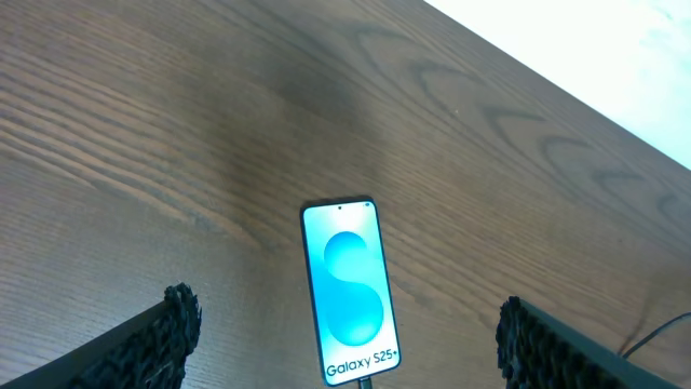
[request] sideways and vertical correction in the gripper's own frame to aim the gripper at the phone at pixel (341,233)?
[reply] Left: 0.6 centimeters, down: 10.4 centimeters.
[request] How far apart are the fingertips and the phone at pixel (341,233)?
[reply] Roughly 23.0 centimeters.
